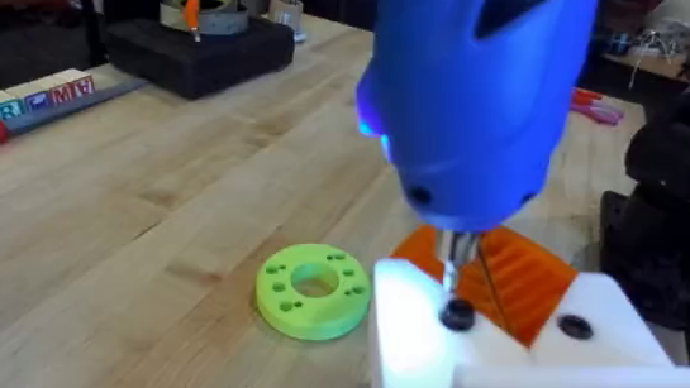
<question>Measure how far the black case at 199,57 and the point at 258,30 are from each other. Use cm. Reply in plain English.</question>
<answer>~14.5 centimeters</answer>
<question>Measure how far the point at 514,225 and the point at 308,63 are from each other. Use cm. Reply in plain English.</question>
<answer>~47.0 centimeters</answer>
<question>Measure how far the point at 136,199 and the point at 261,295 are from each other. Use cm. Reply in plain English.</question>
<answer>~18.4 centimeters</answer>
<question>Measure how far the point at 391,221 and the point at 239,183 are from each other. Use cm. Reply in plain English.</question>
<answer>~16.3 centimeters</answer>
